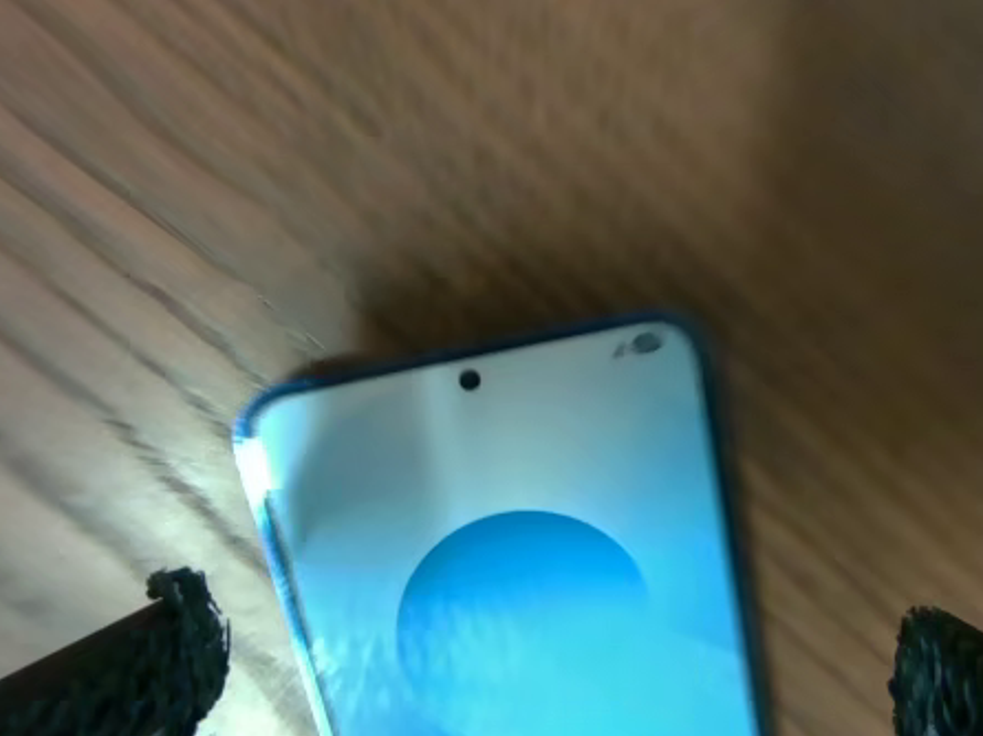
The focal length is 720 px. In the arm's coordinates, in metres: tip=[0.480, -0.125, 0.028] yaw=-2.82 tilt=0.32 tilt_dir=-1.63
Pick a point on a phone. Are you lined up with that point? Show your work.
Phone: pixel (488, 483)
Where the gripper would land: (533, 568)
Gap right in the picture ≈ -0.008 m
Gap up in the picture ≈ 0.015 m
Picture right, in the arm's axes = (cos(yaw), sin(yaw)) = (cos(-2.82), sin(-2.82)) = (-0.949, -0.316)
Picture up, in the arm's axes = (-sin(yaw), cos(yaw)) = (0.316, -0.949)
Move = gap right × picture right + gap up × picture up = -0.008 × (-0.949, -0.316) + 0.015 × (0.316, -0.949) = (0.012, -0.012) m
Target = tip + move = (0.480, -0.125) + (0.012, -0.012) = (0.492, -0.137) m
Length of the move = √(0.012² + (-0.012)²) = 0.017 m
Lined up (within 0.02 m)? 0.017 < 0.02, so yes
